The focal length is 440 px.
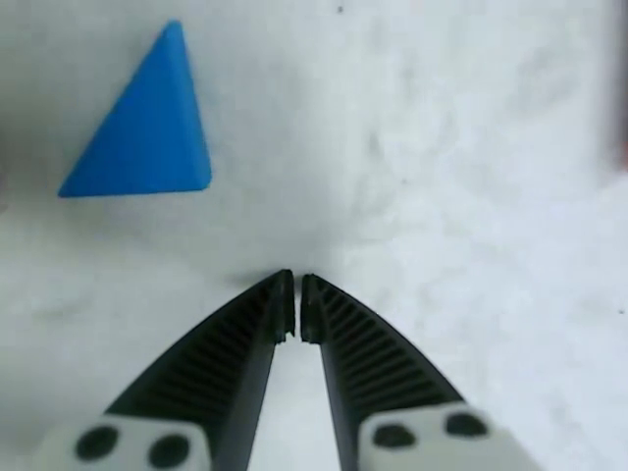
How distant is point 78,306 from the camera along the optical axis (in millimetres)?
148

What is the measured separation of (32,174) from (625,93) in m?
0.16

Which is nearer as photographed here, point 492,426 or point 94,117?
point 492,426

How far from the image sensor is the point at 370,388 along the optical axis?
9.0 centimetres

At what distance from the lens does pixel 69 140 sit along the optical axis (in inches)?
4.79

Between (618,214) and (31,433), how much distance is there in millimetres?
221

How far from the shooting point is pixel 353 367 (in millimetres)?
96

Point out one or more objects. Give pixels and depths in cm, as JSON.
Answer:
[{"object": "small blue triangle", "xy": [147, 129], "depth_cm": 11.5}]

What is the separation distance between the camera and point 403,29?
107 millimetres

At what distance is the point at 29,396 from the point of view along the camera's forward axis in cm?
16.8

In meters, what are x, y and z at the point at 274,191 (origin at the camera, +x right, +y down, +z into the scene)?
(-0.010, -0.011, 0.126)

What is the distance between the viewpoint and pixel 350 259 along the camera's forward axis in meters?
0.14

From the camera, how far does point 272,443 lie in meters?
0.17

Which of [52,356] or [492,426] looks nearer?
[492,426]

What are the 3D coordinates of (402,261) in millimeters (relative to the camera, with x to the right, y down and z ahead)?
(29, 10, 135)

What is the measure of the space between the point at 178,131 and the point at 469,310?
102mm

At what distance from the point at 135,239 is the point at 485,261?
0.10 meters

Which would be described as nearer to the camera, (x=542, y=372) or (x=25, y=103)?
(x=25, y=103)
